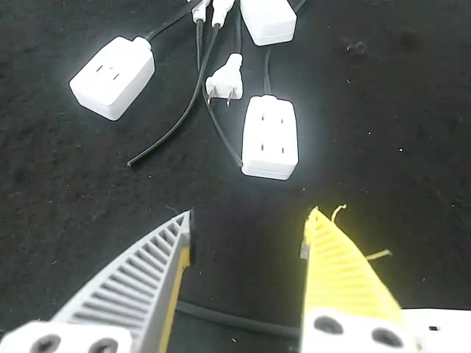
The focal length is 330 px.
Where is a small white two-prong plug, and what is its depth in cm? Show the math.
Position in the image: (224, 84)
Endpoints: (207, 79), (241, 79)
Span in pixels = 241 − 207 = 34 px
Real span ≈ 2.4 cm
Distance = focal length × real span / span in pixels = 330 × 2.4 / 34 = 23.3 cm
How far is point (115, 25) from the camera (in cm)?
25.1
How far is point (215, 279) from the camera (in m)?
0.174
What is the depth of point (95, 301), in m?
0.080
